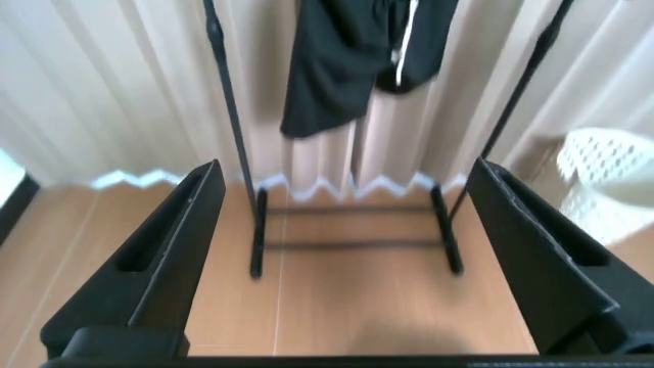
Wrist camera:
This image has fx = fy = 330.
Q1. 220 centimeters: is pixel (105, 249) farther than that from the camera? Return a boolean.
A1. False

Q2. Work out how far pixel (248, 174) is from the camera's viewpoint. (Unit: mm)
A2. 1090 millimeters.

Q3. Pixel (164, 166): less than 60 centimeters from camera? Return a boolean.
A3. False

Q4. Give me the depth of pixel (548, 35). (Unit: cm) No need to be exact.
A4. 73 centimeters.

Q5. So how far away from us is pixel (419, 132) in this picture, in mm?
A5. 1208 millimeters.

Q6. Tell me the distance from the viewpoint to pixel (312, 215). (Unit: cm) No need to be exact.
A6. 143 centimeters.

